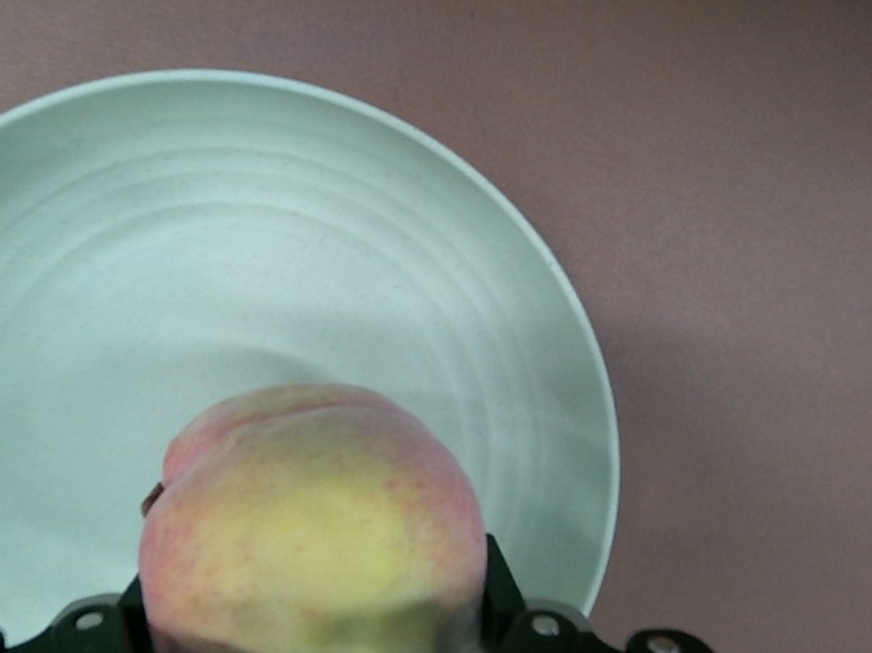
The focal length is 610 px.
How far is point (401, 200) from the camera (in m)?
0.18
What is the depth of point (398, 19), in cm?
18.1
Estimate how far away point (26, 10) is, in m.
0.17
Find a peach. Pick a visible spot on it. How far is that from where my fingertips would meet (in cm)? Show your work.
Where the fingertips would meet: at (337, 558), depth ≈ 16.4 cm
Peach: at (312, 558), depth ≈ 11.0 cm
Forward = object depth - fingertip depth = 11.0 - 16.4 = -5.4 cm
Right of the fingertips ≈ -0.1 cm
Down from the fingertips ≈ -1.9 cm
Total distance = √(forward² + right² + down²) = √((-5.4)² + (-0.1)² + (-1.9)²) = 5.7 cm
